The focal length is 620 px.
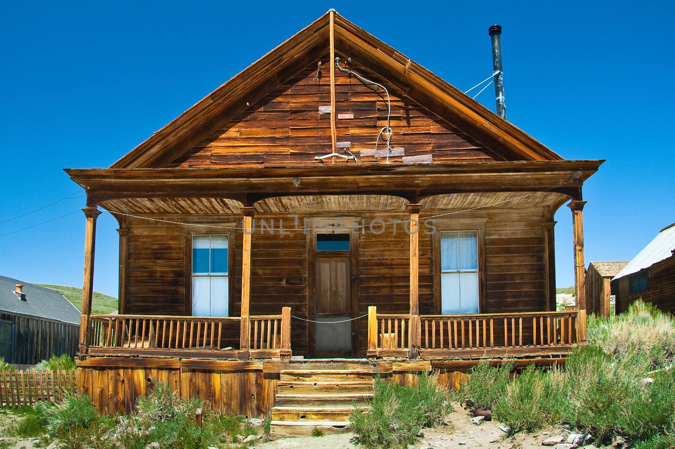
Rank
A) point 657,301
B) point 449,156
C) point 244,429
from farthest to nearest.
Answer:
point 657,301 > point 449,156 > point 244,429

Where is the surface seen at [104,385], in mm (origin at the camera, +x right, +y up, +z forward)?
(-4045, -2793, 10688)

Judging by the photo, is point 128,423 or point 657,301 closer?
point 128,423

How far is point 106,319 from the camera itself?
36.2 ft

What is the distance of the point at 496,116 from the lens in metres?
12.0

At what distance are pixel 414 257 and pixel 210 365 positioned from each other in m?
3.96

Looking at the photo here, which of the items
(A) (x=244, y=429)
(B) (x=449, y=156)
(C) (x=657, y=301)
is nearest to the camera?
(A) (x=244, y=429)

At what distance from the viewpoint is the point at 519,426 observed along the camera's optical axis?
832 centimetres

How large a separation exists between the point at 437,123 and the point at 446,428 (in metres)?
6.38

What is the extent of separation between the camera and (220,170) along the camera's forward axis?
10.8 m

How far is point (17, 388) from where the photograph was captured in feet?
37.9

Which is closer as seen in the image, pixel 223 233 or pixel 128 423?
pixel 128 423

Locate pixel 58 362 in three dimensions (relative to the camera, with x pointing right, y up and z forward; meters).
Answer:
(-5.99, -2.97, 13.24)

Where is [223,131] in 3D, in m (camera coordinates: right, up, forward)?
(-2.34, 1.92, 12.70)

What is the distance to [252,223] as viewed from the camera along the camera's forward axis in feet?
39.2

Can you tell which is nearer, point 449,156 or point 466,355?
point 466,355

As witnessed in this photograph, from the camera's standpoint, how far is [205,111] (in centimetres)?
1241

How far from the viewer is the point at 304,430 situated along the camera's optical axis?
9023mm

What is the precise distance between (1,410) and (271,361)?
5.32 meters

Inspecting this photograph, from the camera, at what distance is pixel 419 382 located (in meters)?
9.66

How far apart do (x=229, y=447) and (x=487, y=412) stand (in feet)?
12.3

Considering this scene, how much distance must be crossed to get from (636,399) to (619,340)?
4769mm

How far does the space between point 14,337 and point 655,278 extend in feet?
80.1
